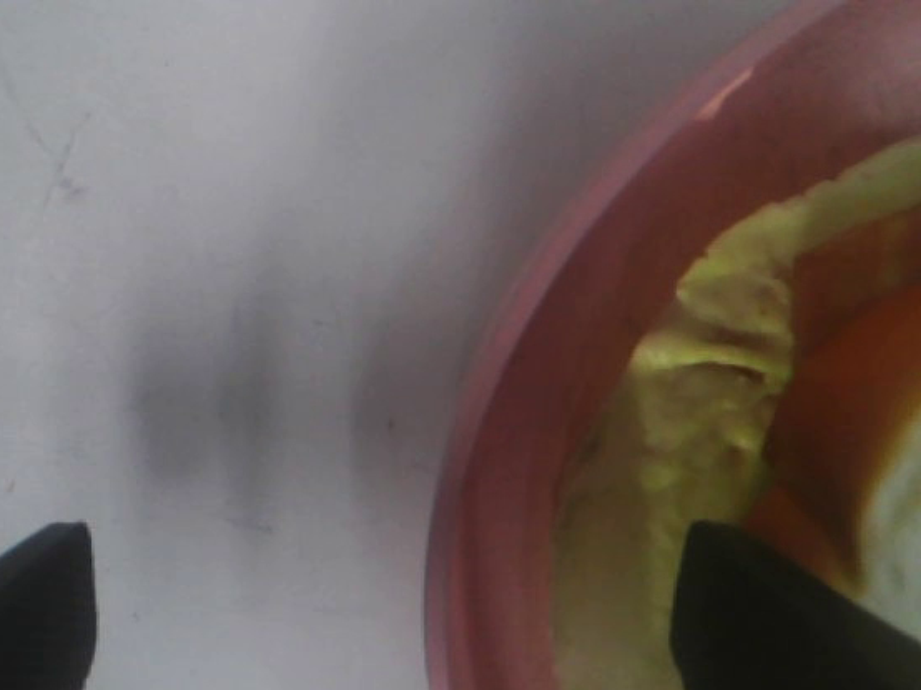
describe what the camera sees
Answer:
A pink round dish holding yellow-green, orange and white items sits on a scuffed white surface, with two dark gripper fingers at the bottom of the frame.
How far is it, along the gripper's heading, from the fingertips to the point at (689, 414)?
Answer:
around 2.3 centimeters
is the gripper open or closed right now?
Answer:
It's open, with the fingers wide apart.
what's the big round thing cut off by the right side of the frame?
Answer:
a pink plate or bowl
